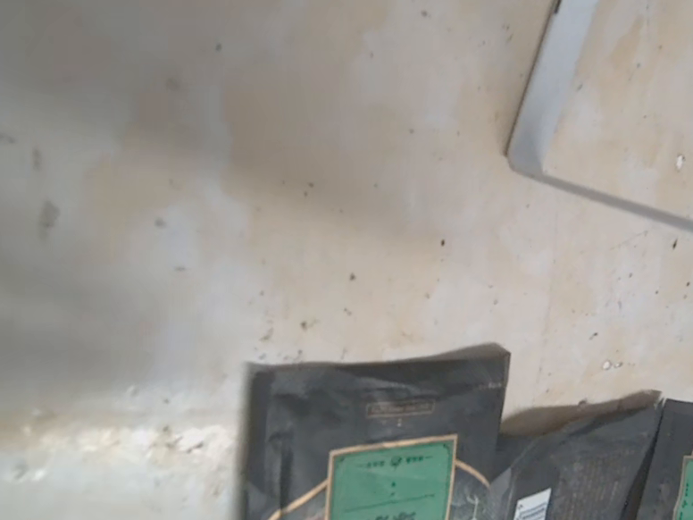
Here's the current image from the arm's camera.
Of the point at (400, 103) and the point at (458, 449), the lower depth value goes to the point at (400, 103).
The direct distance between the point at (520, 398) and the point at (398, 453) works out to five centimetres.
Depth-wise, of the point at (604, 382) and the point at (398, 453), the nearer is the point at (398, 453).
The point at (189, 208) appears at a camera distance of twelve centimetres.
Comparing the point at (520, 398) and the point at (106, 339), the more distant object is the point at (520, 398).
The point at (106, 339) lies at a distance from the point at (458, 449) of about ten centimetres.
